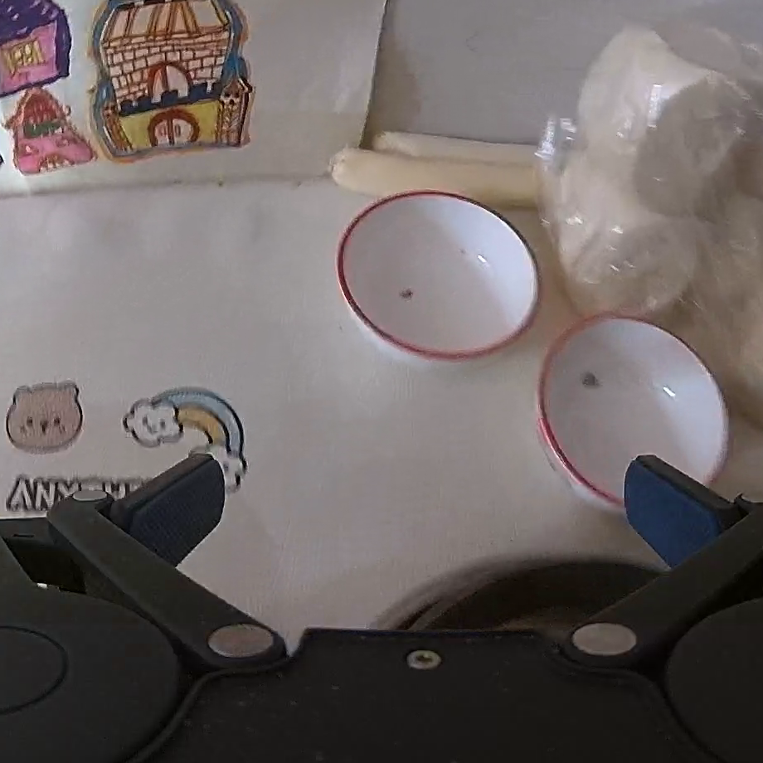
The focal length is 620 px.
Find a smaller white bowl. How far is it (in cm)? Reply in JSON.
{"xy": [438, 278], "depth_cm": 30.7}
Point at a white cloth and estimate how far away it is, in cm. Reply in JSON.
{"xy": [391, 476], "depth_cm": 25.5}
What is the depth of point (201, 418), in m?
0.254
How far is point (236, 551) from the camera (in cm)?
22.7
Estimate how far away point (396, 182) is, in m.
0.318
